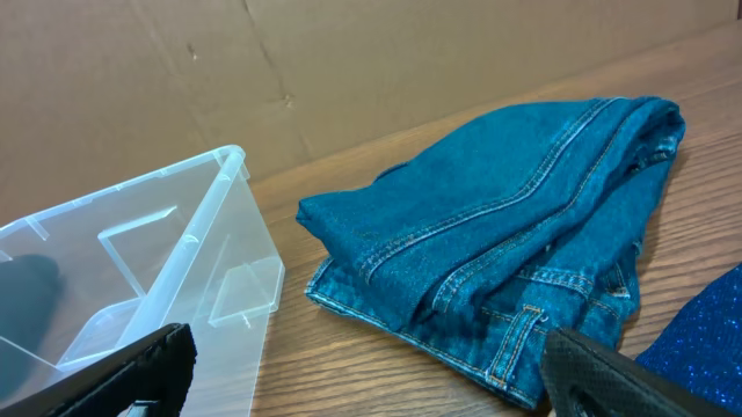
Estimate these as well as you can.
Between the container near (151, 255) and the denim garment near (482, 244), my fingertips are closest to the denim garment.
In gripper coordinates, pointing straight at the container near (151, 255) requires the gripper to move down.
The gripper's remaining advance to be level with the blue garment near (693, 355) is 6.6 centimetres.
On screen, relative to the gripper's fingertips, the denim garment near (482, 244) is higher.
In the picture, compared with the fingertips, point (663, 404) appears lower.
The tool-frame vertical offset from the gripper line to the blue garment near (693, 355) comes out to 7.2 centimetres down.
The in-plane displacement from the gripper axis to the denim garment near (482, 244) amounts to 7.5 centimetres right and 5.5 centimetres down.
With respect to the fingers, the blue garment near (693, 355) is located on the right.
